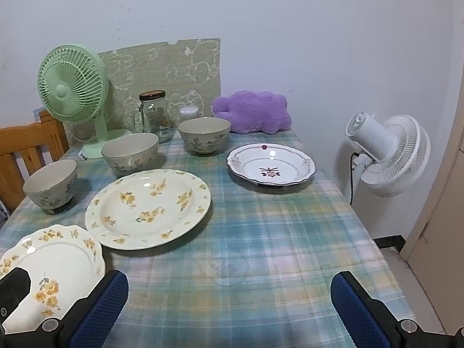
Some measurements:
What's the z-distance of the white fan from the camera, in m?
0.605 m.
What's the z-distance of the round yellow-flowered plate at (147,209) from the camera, in m?
0.402 m.
What's the z-distance of the purple plush from the camera, in m?
0.652 m.
How long is the purple plush from one end to the other, in m?
0.220 m.
